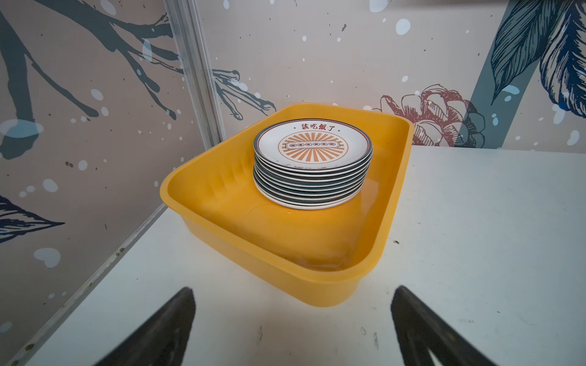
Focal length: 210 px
Input: Tell me the along-axis distance from the gripper's tips to the top plate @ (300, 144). (in mm) Number only.
Output: 267
Input: What side-to-side motion aligns the claw with the top plate, in mm? Number only. Count right as positive.
Output: +18
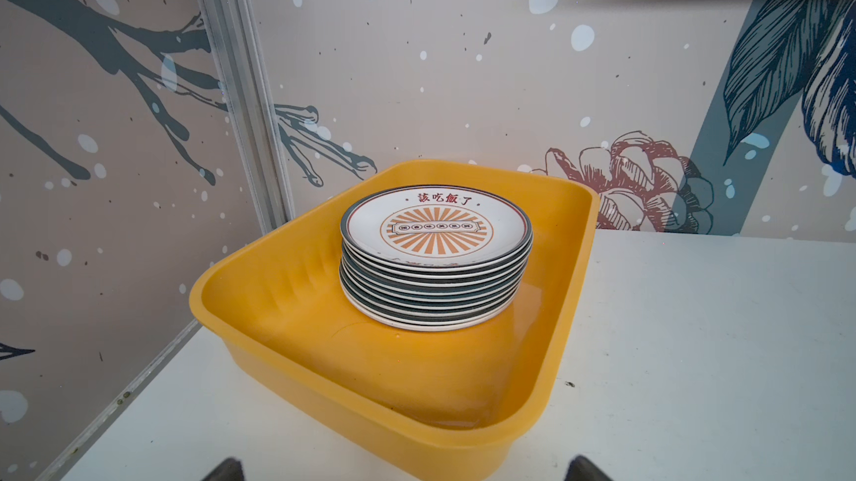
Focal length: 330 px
Input: Tell me the along-axis distance from the gripper's tips to the top plate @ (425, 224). (in mm) Number only.
Output: 269
Input: What side-to-side motion aligns the claw with the top plate, in mm? Number only. Positive means right.
Output: +28
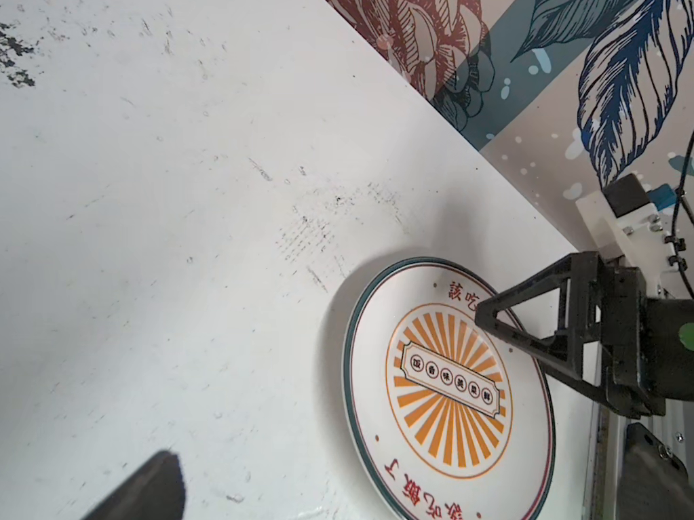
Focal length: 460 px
Input: Tell me the along-axis distance from the gripper's tips to the plate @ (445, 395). (in mm) Number only.
Output: 169
Input: What side-to-side motion aligns the claw with the plate, in mm? Number only. Count right as positive.
Output: +34
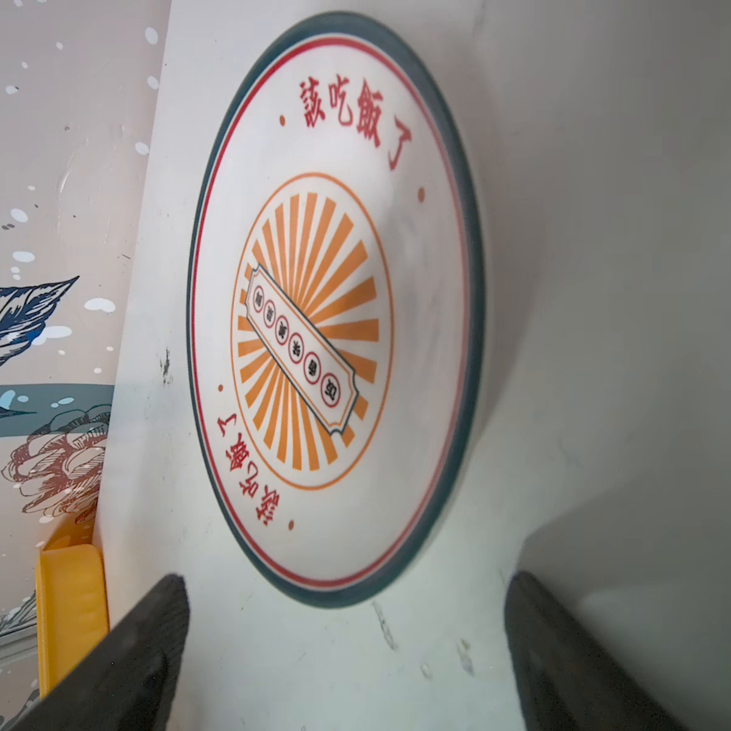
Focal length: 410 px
Input: Tell me the along-axis distance from the gripper's tips to the plate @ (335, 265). (in mm) Number only.
Output: 77
